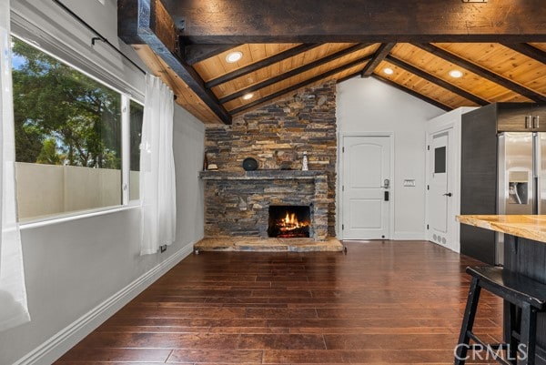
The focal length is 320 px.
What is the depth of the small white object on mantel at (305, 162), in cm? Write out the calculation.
Edges: (305, 151), (305, 171)
Physical span ≈ 34.0 cm
Span in pixels = 171 − 151 = 20 px
Distance from the camera = focal length × physical span / span in pixels = 320 × 34.0 / 20 = 544.0 cm
